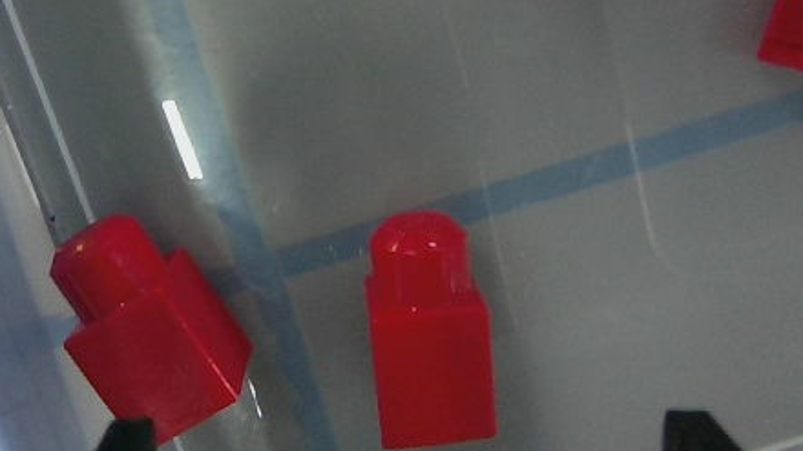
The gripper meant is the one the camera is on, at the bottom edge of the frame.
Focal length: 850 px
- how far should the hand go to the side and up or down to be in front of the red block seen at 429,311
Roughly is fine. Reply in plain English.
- The lateral and vertical move bringing the gripper in line with the red block seen at 429,311 is 0.01 m right and 0.01 m up.
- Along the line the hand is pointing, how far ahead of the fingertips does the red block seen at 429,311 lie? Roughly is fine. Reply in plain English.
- Counting only the direction the gripper points, the red block seen at 429,311 is ahead of the jaw tips by 0.06 m.
